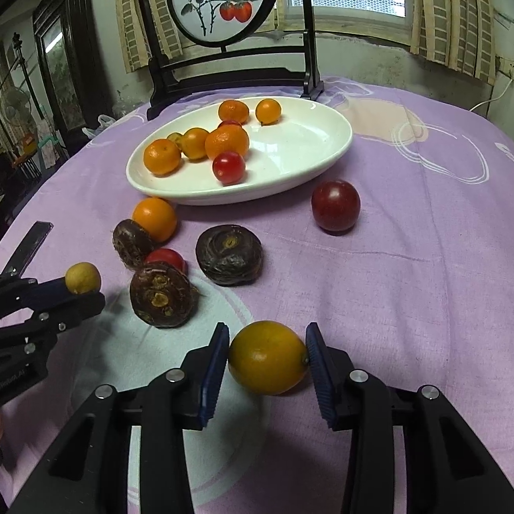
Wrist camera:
Q: Tell me if the dark brown fruit at <227, 250> is wider than 3.8 in.
A: No.
Q: What's the distance from my viewpoint to the white oval plate? Roughly is fine.
A: About 10 in.
Q: I'd like the distance from the camera to the dark brown fruit at <227, 250>. Roughly is fine.
A: About 6 in.
Q: Verify: width of the small fruit at <267, 354> > 2 in?
A: No.
Q: Is it the small fruit at <267, 354> or the red tomato at <229, 165> that's closer to the camera?
A: The small fruit.
Q: Determine the distance from the small fruit at <267, 354> to the dark brown fruit at <227, 250>. Roughly is fine.
A: About 3 in.
